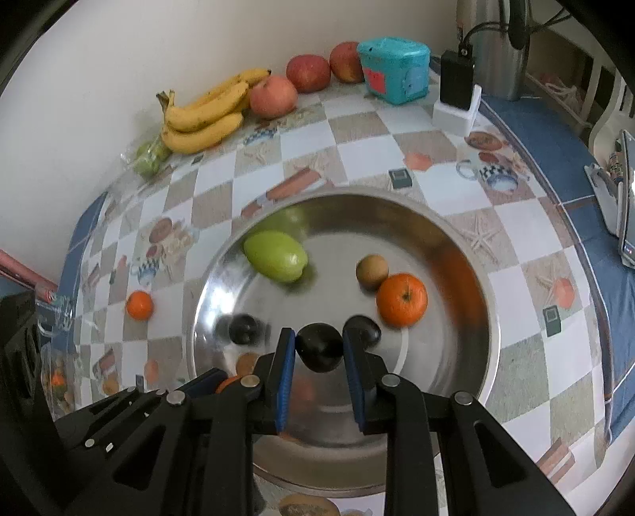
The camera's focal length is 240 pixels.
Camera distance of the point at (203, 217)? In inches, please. Close to 10.8 in.
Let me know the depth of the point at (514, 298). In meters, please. Approximately 0.151 m.
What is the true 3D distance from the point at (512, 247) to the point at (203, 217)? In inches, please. Somewhere around 13.3 in.
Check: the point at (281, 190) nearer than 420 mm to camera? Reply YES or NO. YES
